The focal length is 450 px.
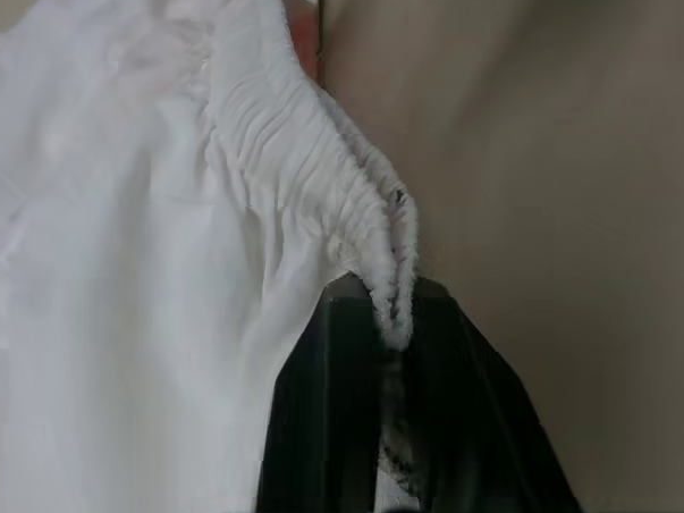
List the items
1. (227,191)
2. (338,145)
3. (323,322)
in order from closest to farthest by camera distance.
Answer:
(323,322) → (338,145) → (227,191)

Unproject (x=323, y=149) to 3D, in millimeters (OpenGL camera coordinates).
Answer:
(-4, 24, -99)

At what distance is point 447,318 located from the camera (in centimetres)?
6.9

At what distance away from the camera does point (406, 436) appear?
0.07 m

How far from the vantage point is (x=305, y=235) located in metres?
0.10

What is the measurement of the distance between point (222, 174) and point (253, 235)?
0.02m

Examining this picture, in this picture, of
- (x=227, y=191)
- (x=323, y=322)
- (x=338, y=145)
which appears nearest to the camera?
(x=323, y=322)

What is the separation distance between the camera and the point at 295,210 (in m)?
0.10

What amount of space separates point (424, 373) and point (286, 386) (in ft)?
0.07

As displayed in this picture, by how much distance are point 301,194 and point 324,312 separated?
0.04 m

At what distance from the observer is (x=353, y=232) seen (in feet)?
0.28

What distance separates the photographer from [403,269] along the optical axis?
3.04 inches

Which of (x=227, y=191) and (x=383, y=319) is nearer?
(x=383, y=319)

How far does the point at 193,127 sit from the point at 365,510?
12.3 centimetres

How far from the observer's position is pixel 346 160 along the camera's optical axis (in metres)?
0.09

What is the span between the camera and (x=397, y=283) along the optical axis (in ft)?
0.25

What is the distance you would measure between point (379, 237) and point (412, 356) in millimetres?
22

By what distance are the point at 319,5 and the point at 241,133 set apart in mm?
88

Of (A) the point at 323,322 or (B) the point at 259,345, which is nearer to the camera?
(A) the point at 323,322

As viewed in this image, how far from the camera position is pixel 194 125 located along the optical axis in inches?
5.66

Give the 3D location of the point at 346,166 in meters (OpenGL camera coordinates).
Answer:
(0.001, 0.019, -0.093)

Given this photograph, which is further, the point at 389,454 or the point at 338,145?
the point at 338,145

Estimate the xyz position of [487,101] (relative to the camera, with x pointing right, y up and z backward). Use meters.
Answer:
(0.045, 0.049, -0.140)
